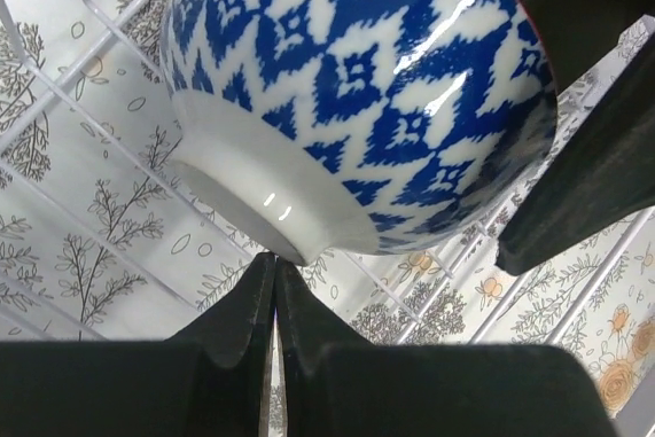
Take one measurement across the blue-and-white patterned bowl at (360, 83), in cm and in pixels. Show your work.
True size ≈ 8.8 cm
Opposite edges: (171, 97), (554, 97)
Apparent size = 554 − 171 = 383 px
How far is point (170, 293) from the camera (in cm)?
20.5
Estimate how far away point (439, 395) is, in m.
0.032
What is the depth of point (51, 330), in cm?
18.9
